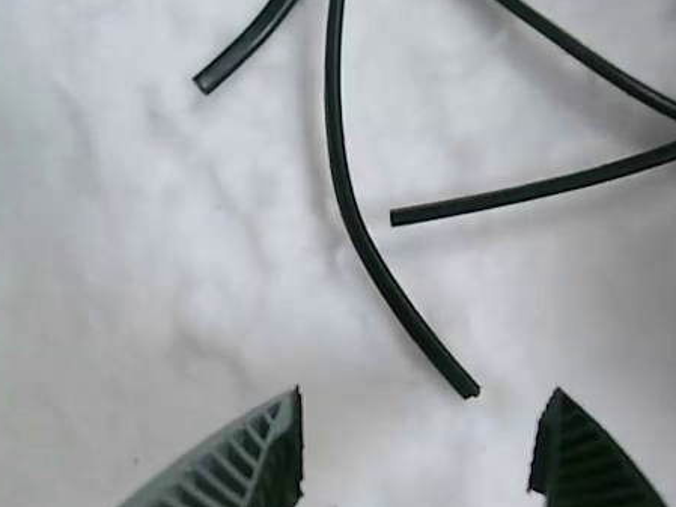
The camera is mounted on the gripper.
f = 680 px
Query: Tell me the distance between the camera and point (327, 45). In cm, please. Digits only.
Result: 15.8
Query: What is the depth value of point (360, 91), in cm? Digits only.
Result: 15.9
Query: the depth at point (29, 455), in cm? Digits only.
Result: 16.9
Query: Depth of point (124, 97) from the viewer, in cm? Digits only.
Result: 17.1
Query: How far apart are point (167, 184) and point (255, 5) in real space, point to point, in cm? Digits only.
Result: 4.7
Query: What's the depth to point (167, 184), in cm? Digits only.
Result: 16.7
Query: depth of point (255, 5)
In cm, please. Digits only.
Result: 16.6
Query: Depth to point (59, 21), please. In cm, please. Digits only.
Result: 17.5
